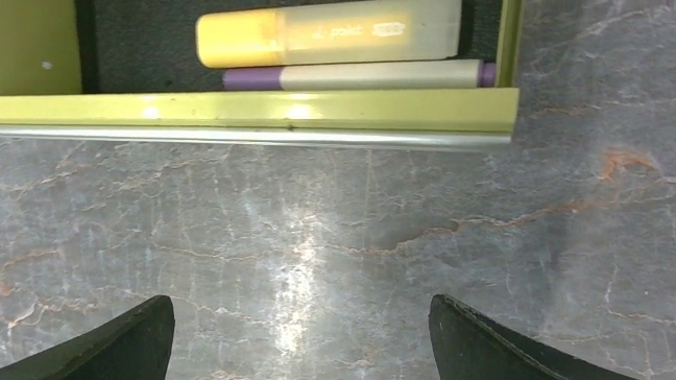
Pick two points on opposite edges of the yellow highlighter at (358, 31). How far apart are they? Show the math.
Real span ≈ 11.6 cm
Opposite edges: (197, 37), (459, 28)
Span in pixels = √((459 − 197)² + (37 − 28)²) = 262 px
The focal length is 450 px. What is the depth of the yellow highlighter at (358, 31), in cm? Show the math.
Depth = focal length × real span ÷ span in pixels = 450 × 11.6 ÷ 262 = 19.9 cm
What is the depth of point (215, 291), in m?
0.262
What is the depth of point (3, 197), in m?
0.319
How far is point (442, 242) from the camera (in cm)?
21.2
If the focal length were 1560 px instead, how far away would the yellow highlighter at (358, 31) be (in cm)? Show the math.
Depth = focal length × real span ÷ span in pixels = 1560 × 11.6 ÷ 262 = 69.1 cm
